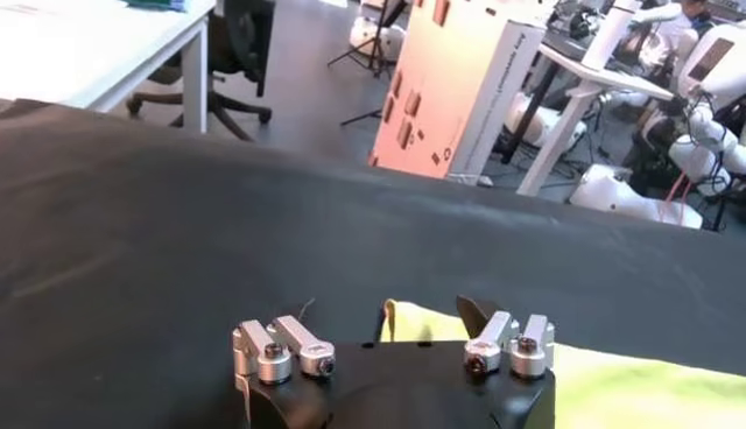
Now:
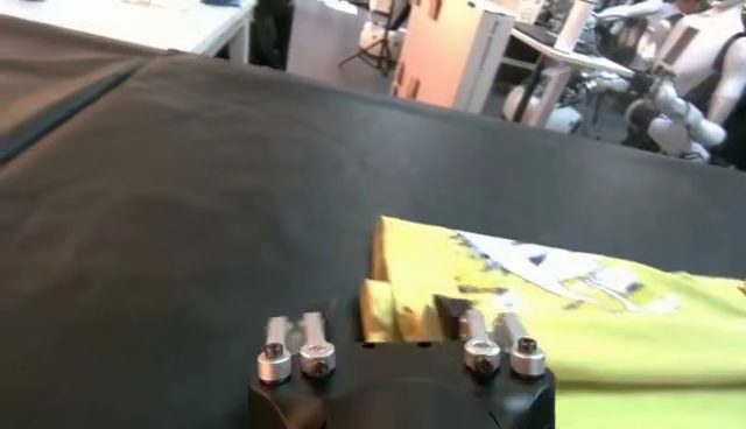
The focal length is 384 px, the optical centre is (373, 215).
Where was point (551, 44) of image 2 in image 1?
[578, 59]
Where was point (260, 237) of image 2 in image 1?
out of view
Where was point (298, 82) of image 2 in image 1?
[251, 159]
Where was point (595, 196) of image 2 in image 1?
out of view
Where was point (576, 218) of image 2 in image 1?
out of view
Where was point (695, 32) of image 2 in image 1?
[729, 45]
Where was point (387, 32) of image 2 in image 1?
[379, 29]
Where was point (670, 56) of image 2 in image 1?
[698, 70]
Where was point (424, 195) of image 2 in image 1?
out of view
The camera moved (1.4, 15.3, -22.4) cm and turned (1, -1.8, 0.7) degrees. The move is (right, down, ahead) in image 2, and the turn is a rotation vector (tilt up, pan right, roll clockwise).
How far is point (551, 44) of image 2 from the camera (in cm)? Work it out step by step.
In image 1: (578, 59)
Lens distortion: small
Corrected for the turn = (578, 59) rotated by (-1, 1.8, -0.7) degrees = (590, 62)
Shift in x = 590 - 551 = 39 px
Pixels from centre = 590 - 373 = 217 px
Depth = (focal length × move right - pixels from centre × move ahead) / shift = (384 × 1.4 - 217 × (-22.4)) / 39 = (537.6 - (-4860.8)) / 39 = 5398.4 / 39 = 138.4 cm
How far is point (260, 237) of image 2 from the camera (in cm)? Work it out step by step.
In image 1: out of view, so can't triangulate
Depth ≈ 29.5 cm
